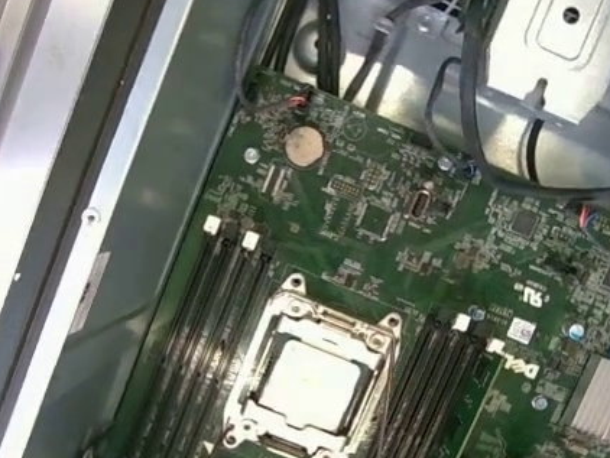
What distance separates pixel (151, 405) from the camera?
Answer: 30.6 centimetres
which is deeper pixel (23, 104) or pixel (486, 373)
Answer: pixel (23, 104)
Tell me how far into the scene pixel (364, 189) sits, measured from the camera.
Answer: 30.7 centimetres
